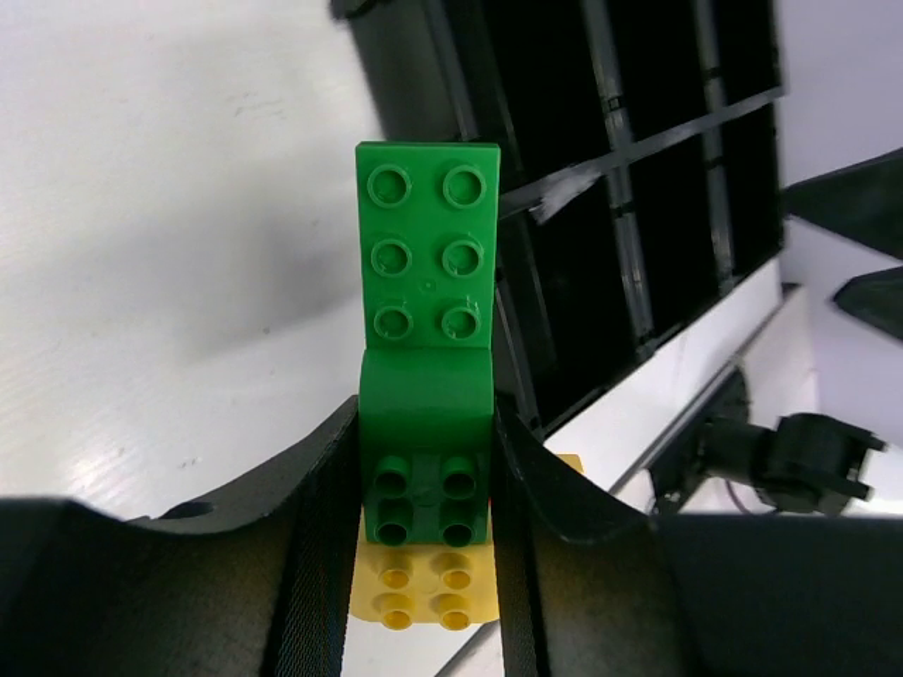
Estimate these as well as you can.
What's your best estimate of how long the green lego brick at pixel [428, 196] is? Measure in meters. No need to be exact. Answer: 0.05 m
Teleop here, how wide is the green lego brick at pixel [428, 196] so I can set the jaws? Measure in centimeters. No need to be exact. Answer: 3 cm
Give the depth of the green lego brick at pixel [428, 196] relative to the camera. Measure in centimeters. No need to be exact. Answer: 12 cm
